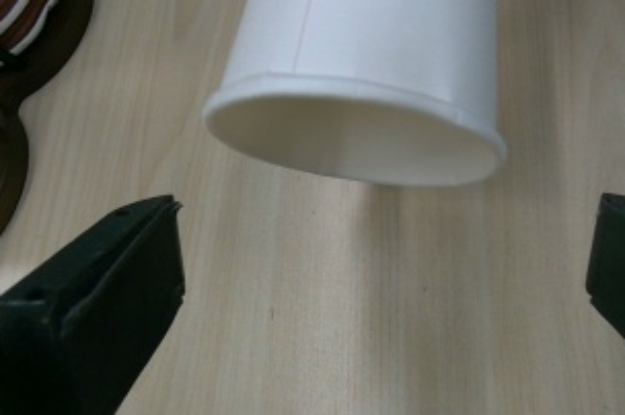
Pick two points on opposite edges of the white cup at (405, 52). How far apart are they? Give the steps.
True size ≈ 5.5 cm
Opposite edges: (237, 34), (497, 63)
Apparent size = √((497 - 237)² + (63 - 34)²) = 262 px
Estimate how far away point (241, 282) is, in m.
0.176
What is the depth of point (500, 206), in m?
0.159
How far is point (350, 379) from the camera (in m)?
0.154
